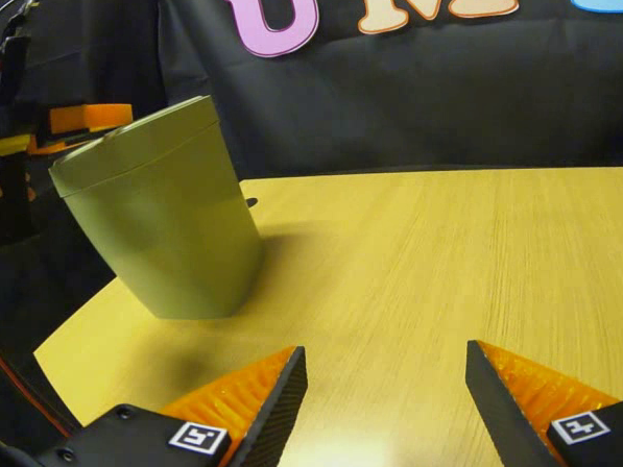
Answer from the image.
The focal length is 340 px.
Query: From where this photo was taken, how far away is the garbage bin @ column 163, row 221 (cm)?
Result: Depth: 33 centimetres.
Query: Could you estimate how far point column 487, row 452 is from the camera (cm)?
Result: 17 centimetres.
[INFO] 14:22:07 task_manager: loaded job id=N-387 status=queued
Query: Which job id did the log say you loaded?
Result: The log says the job id is N-387.
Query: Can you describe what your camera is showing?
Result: A green, bin-like container sits tilted in view on a yellowish wood-grain table, with my black and orange gripper fingers in front and a black backdrop with colourful letters behind.
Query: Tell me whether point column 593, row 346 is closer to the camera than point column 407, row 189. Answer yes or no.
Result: yes
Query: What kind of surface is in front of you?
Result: A light wood-grain tabletop
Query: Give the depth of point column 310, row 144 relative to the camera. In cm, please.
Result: It's roughly 83 centimetres from the lens.
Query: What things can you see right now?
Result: Green container, table, gripper fingers, colourful letters, black backdrop
